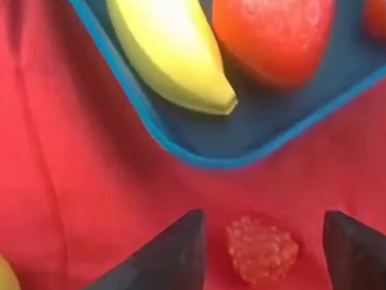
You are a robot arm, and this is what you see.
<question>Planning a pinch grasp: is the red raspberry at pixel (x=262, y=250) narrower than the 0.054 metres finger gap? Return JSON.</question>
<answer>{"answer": true}</answer>
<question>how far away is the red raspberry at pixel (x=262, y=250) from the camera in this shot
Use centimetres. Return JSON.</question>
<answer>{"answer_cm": 14.1}</answer>
